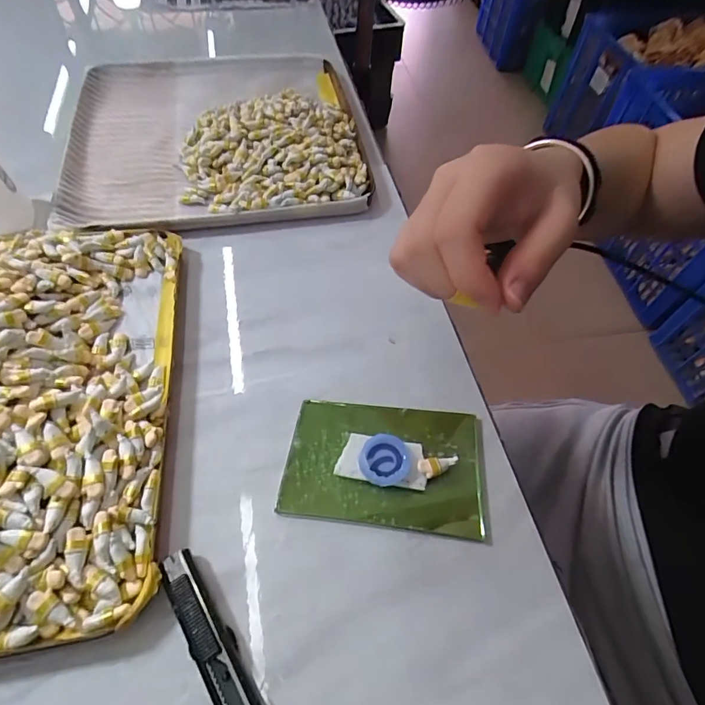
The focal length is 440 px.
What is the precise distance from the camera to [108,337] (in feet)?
0.888

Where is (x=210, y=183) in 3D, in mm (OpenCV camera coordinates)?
(-112, -133, 348)

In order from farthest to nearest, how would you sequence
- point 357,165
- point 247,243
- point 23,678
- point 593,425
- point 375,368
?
point 593,425, point 357,165, point 247,243, point 375,368, point 23,678

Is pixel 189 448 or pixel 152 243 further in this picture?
pixel 152 243

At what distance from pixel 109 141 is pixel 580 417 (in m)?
0.504

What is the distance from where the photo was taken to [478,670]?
19.1cm

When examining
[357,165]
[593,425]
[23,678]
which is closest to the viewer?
[23,678]

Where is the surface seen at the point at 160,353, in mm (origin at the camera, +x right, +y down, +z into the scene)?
(-116, 1, 267)

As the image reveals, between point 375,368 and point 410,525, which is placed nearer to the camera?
point 410,525

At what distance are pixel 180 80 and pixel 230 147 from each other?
15.1 cm

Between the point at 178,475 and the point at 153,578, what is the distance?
49 mm

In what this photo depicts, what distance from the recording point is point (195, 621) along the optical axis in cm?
18.8

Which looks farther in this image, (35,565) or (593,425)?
(593,425)

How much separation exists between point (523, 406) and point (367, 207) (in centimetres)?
26.3

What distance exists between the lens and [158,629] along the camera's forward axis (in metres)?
0.194

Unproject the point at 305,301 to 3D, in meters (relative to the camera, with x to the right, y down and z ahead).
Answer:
(-0.032, -0.035, 0.302)

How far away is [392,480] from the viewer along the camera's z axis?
8.90 inches

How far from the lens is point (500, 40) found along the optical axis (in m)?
1.849

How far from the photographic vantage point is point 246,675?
18.4 cm

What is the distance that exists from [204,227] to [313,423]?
0.178 meters

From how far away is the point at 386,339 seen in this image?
0.934ft

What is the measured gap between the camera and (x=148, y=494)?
21.3 centimetres

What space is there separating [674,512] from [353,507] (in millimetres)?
366
